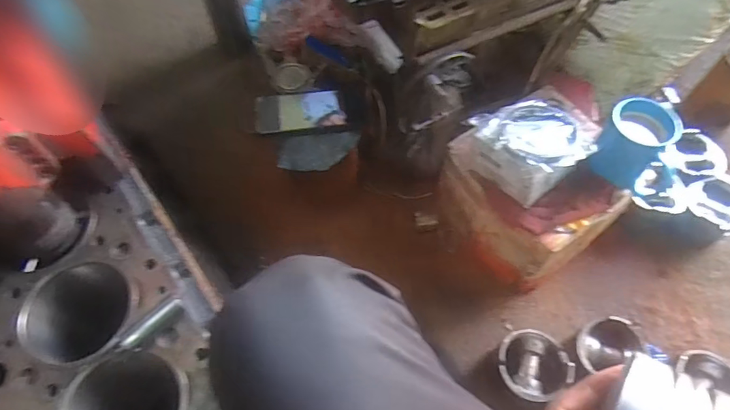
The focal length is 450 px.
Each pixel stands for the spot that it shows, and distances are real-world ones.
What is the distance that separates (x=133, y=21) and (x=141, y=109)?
0.312 m

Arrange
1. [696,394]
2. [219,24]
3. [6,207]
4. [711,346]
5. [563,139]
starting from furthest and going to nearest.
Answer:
[219,24] → [711,346] → [563,139] → [6,207] → [696,394]

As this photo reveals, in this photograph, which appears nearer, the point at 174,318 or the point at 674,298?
the point at 174,318

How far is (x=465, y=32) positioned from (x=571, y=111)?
0.247 metres

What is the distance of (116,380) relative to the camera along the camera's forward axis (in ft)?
1.483

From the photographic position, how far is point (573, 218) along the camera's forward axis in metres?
0.613

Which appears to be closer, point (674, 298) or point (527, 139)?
point (527, 139)

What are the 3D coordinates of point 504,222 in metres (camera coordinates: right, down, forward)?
(0.200, 0.026, 0.650)

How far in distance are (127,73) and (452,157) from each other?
2.387 ft

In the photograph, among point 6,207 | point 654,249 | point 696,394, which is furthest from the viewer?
point 654,249

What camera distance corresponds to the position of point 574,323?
2.371 ft

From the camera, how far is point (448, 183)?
734 millimetres

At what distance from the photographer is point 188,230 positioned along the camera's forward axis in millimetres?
727

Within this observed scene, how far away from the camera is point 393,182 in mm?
799

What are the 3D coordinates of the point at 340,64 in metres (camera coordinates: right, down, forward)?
(-0.040, -0.226, 0.733)

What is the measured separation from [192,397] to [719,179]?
0.873 meters

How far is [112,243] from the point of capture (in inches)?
17.75

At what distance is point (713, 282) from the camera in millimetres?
755

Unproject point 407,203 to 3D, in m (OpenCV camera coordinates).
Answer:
(0.076, -0.003, 0.808)

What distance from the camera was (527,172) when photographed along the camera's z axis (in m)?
0.561

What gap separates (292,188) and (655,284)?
64.1 cm

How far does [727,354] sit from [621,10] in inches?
23.74

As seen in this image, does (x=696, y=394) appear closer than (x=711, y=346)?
Yes
